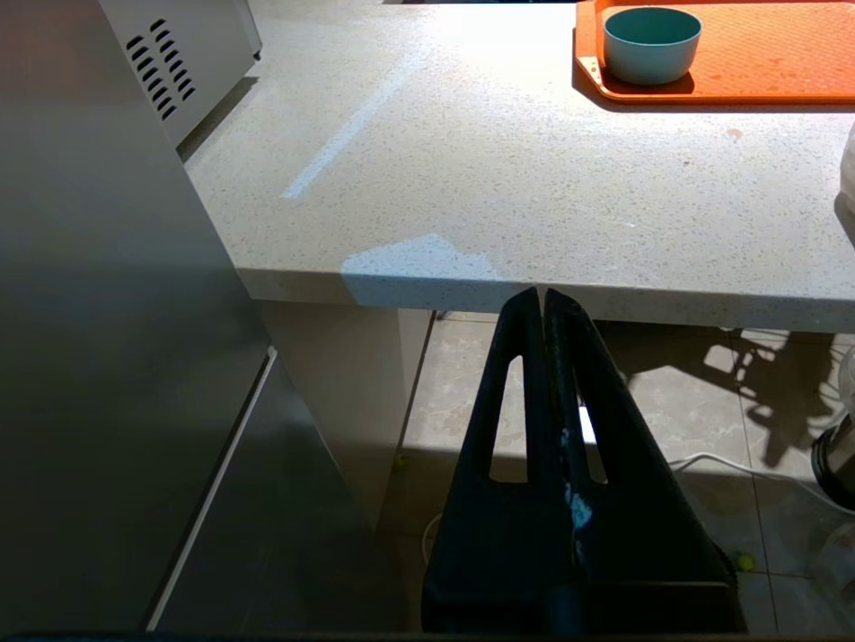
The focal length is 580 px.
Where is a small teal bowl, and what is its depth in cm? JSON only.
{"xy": [652, 32], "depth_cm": 68.6}
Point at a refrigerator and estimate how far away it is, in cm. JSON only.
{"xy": [136, 506], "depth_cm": 32.4}
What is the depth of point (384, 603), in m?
0.899
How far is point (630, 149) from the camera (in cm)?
58.9
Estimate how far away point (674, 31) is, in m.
0.674
